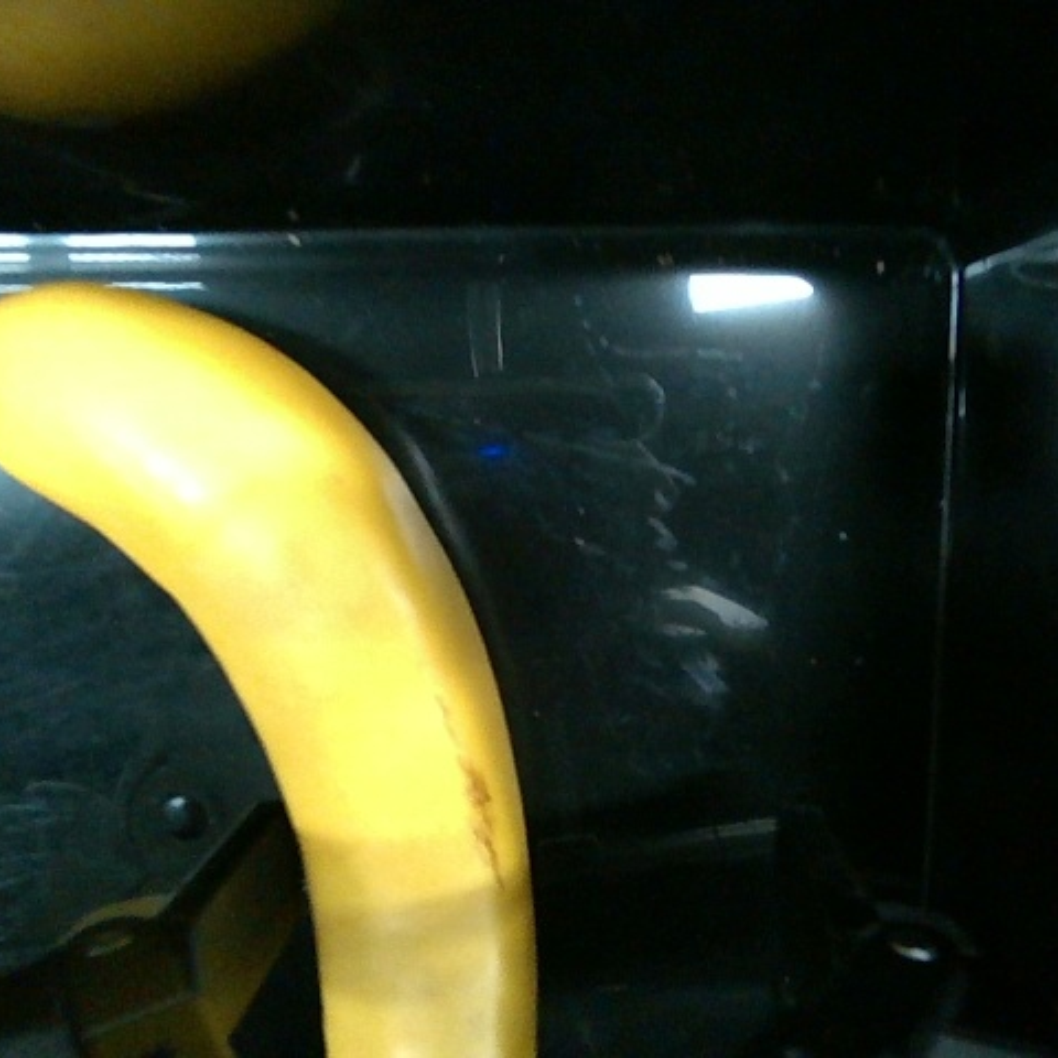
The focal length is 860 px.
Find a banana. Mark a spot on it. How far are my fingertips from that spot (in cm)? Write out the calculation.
Where the fingertips would meet: pixel (537, 861), depth ≈ 16.4 cm
Banana: pixel (355, 640), depth ≈ 12.1 cm
Forward = object depth − fingertip depth = 12.1 − 16.4 = -4.3 cm
Right of the fingertips ≈ -2.3 cm
Down from the fingertips ≈ -4.8 cm
Total distance = √(forward² + right² + down²) = √((-4.3)² + (-2.3)² + (-4.8)²) = 6.8 cm
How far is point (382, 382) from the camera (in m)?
0.153
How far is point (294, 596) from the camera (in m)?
0.120
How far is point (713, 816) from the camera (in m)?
0.170
